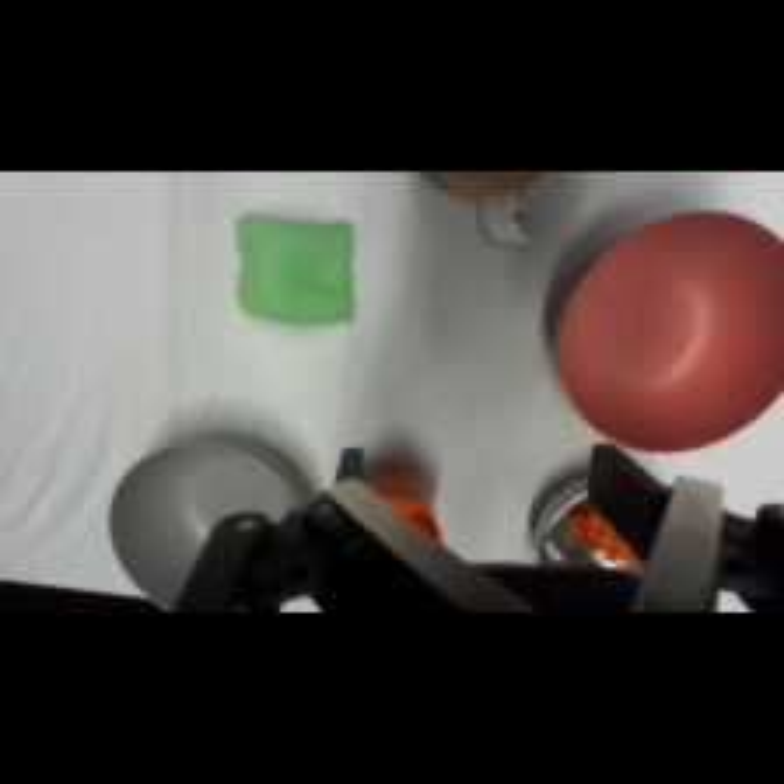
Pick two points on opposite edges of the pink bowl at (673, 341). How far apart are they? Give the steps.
Actual size ≈ 17.2 cm
Edge pixels: (670, 218), (670, 449)
Size in pixels = 449 - 218 = 231 px
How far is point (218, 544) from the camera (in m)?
0.093
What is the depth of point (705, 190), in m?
0.328
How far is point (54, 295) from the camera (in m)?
0.369
